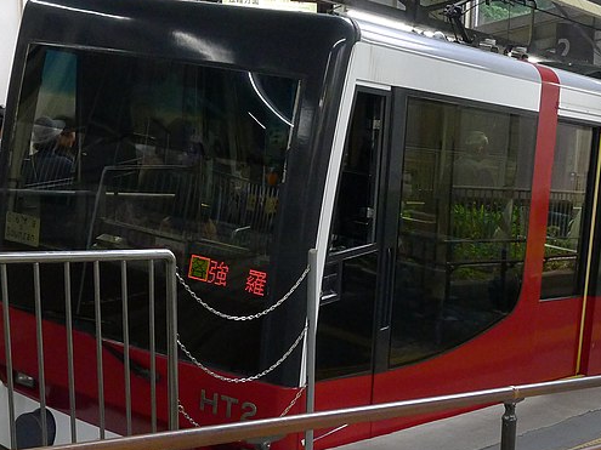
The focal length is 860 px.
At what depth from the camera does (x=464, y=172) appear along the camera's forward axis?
17.0ft

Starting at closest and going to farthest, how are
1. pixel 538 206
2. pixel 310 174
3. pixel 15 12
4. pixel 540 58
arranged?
pixel 310 174, pixel 538 206, pixel 540 58, pixel 15 12

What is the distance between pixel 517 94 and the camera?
5.55 m

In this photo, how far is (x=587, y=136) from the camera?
6.45 m

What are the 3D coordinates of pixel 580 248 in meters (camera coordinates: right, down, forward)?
(2.20, 0.18, 6.57)

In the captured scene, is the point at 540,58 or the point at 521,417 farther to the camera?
the point at 540,58

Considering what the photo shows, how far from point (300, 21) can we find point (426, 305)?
183cm

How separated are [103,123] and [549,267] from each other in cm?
332

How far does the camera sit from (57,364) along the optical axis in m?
4.94

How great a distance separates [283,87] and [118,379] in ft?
5.85

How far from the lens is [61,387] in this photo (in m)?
4.93

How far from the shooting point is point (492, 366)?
5.64 metres

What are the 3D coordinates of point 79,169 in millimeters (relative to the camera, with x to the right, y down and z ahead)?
(-1219, -310, 4899)

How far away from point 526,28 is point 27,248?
1670cm

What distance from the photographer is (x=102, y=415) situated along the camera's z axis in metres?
3.68

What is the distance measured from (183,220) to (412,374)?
1604mm

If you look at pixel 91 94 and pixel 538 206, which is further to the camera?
pixel 538 206

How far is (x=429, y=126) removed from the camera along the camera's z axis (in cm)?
489

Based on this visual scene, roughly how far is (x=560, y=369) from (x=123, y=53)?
157 inches

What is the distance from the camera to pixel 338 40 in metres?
4.23

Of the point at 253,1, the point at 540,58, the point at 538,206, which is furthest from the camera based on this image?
the point at 253,1

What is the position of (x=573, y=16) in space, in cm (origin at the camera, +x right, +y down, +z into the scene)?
(547, -419, 1681)

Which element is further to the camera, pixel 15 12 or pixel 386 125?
pixel 15 12
